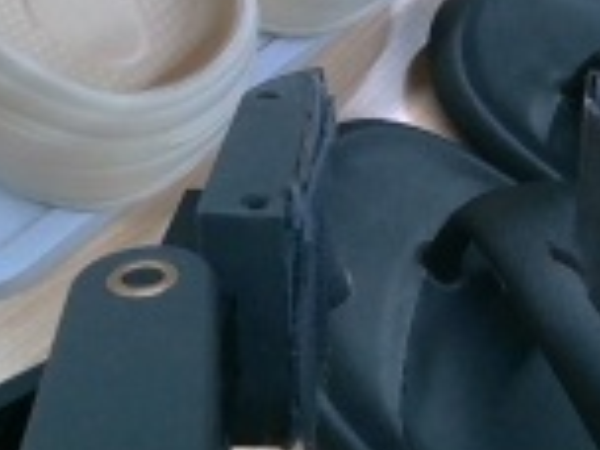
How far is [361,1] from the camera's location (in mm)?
275

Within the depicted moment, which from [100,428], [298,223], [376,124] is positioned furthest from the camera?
[376,124]

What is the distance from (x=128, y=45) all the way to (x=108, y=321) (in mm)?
184

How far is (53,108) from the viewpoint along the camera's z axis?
21.3 centimetres

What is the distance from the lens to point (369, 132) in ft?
0.899

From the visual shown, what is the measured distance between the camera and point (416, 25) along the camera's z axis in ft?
1.056

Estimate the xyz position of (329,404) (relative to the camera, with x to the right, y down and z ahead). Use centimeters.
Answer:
(0.9, 4.8, 23.8)

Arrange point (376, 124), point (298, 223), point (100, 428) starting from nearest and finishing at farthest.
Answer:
point (100, 428) < point (298, 223) < point (376, 124)

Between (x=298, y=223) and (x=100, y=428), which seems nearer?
(x=100, y=428)

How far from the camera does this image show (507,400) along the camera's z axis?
246mm

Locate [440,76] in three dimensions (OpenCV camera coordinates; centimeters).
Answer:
(5.0, -5.2, 29.8)

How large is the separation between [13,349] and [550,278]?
146 mm

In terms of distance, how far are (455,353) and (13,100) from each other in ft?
0.457

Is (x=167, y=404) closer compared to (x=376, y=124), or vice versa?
(x=167, y=404)

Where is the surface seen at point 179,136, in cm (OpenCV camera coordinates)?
(-3.1, -2.4, 22.8)

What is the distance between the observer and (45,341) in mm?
248

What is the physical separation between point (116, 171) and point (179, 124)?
22 millimetres

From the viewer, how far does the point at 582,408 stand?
21.6 centimetres

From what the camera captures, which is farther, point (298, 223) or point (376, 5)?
point (376, 5)

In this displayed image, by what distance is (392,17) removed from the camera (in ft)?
1.055

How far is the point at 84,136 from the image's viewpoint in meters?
0.218

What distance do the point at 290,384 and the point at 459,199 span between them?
0.197 meters

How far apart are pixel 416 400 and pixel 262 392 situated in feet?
0.554
